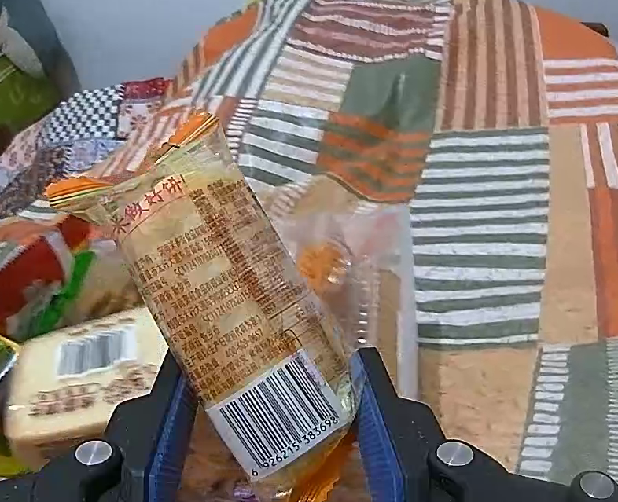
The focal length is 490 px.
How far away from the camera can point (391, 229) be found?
0.721 ft

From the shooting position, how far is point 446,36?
1.773ft

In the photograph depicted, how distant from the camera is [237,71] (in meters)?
0.540

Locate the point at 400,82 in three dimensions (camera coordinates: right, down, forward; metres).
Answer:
(0.105, -0.189, 0.520)

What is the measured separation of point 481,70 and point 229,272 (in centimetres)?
50.5

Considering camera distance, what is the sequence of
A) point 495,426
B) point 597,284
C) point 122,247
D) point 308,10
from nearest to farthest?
point 122,247, point 495,426, point 597,284, point 308,10

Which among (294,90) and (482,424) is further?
(294,90)

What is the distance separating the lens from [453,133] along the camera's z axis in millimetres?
482

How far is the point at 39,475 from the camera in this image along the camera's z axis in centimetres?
6.7

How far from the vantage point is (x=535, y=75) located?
1.549ft

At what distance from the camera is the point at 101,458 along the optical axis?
0.239 feet

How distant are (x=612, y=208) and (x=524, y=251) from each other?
89 millimetres

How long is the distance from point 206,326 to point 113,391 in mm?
71

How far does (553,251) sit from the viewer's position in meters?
0.307

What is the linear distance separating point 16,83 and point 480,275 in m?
1.662

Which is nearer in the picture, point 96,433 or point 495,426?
point 96,433

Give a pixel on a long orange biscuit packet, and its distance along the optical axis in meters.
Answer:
(236,305), 0.104 meters

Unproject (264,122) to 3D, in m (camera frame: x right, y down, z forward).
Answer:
(-0.045, -0.133, 0.494)
